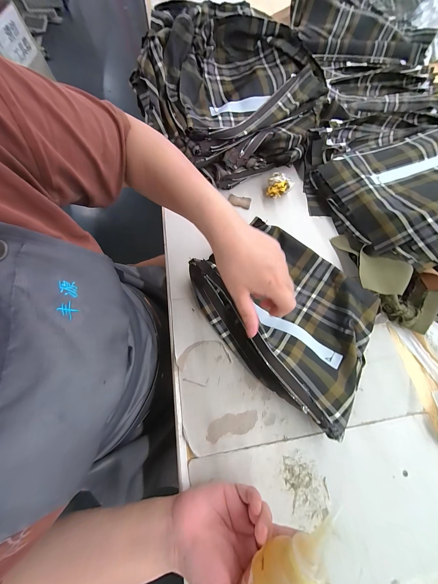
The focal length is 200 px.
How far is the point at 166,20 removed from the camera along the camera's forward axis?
37.6 centimetres

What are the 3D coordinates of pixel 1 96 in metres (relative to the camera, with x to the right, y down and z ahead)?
(-0.163, -0.147, 0.154)

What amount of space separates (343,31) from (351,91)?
0.206 m

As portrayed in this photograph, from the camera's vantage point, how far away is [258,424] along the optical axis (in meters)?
0.297

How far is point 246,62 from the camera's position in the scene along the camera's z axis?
454 millimetres

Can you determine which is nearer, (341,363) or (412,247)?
(341,363)

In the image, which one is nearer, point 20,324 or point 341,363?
point 20,324

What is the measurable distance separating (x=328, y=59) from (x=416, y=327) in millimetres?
820

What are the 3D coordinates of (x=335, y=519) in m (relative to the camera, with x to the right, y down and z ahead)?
(0.149, 0.292, 0.262)

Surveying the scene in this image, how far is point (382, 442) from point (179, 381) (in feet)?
1.012

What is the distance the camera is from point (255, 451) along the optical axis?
282 millimetres

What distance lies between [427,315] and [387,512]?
0.286 m

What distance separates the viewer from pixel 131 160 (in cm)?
25.6

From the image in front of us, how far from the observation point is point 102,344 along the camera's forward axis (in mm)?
220

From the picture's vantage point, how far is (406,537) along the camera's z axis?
0.848 feet

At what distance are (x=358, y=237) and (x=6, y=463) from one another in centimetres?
55.1

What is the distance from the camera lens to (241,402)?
0.305 meters

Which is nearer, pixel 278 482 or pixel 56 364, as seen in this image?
pixel 56 364

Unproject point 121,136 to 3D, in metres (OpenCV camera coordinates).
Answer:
(-0.120, -0.191, 0.251)

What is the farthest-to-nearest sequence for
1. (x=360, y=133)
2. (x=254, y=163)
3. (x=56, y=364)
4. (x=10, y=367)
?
(x=360, y=133) > (x=254, y=163) > (x=56, y=364) > (x=10, y=367)

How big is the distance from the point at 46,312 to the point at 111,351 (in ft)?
0.246

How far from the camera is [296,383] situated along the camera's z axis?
0.906 feet

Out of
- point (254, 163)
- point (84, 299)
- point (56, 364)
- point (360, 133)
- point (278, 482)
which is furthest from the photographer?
point (360, 133)
